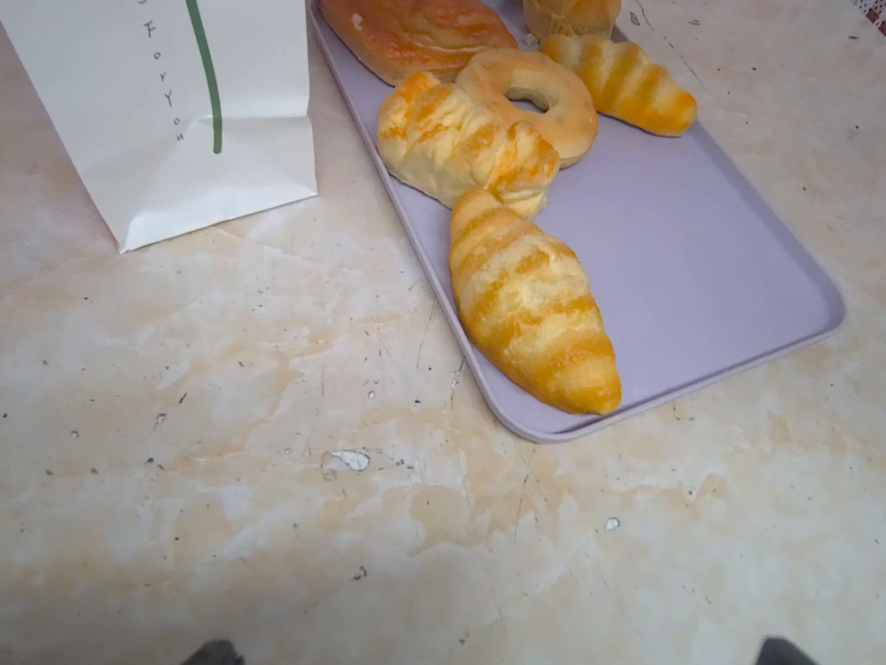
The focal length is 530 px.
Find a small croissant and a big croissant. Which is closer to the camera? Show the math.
Small croissant: pixel (622, 78), depth ≈ 39.9 cm
Big croissant: pixel (532, 305), depth ≈ 25.5 cm
Compare the depths: 25.5 < 39.9
Answer: big croissant
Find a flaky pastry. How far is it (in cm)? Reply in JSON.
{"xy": [456, 143], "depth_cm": 30.5}
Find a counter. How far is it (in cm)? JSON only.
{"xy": [57, 436], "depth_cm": 21.7}
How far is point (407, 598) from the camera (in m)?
0.22
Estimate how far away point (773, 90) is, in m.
0.51
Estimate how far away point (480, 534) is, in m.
0.24
